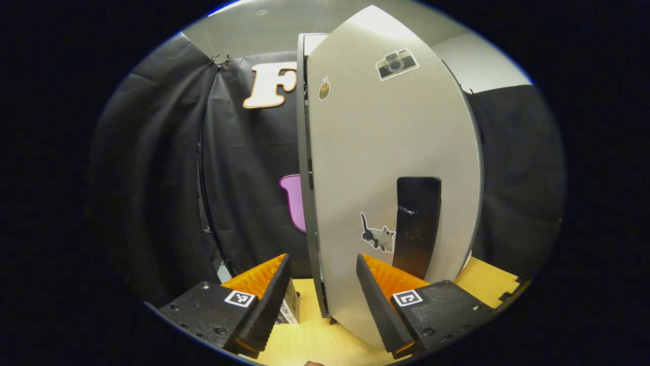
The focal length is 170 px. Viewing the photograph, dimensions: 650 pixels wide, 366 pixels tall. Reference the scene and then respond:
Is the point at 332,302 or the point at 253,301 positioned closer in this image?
the point at 253,301

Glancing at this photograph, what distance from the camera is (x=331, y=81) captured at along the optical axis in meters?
0.208

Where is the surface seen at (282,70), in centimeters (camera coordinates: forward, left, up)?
(55.4, 18.9, 60.1)

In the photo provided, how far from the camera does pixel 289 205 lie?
65.7 centimetres

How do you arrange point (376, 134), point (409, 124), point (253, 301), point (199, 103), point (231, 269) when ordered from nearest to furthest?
point (253, 301)
point (409, 124)
point (376, 134)
point (199, 103)
point (231, 269)

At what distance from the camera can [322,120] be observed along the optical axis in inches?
9.82

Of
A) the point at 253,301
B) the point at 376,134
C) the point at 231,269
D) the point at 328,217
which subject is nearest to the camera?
the point at 253,301

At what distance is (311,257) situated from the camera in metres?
0.312

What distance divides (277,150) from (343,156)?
0.467 metres

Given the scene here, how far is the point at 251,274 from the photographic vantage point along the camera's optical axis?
8.9 cm

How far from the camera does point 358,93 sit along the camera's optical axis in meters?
0.165

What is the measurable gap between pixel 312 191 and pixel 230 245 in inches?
22.08

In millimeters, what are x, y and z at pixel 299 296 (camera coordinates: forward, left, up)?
(569, 110, -566)

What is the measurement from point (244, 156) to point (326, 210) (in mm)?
501

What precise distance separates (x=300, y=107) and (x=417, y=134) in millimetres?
243

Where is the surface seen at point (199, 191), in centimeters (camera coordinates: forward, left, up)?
(52.9, 51.5, -2.7)

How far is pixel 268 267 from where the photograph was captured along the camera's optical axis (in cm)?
10.3

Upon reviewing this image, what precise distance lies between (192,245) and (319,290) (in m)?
0.521

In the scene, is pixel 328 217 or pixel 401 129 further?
pixel 328 217

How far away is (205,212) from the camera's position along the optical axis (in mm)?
539

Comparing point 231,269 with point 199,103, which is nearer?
point 199,103

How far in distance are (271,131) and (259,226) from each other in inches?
17.93

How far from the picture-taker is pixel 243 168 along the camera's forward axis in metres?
0.604
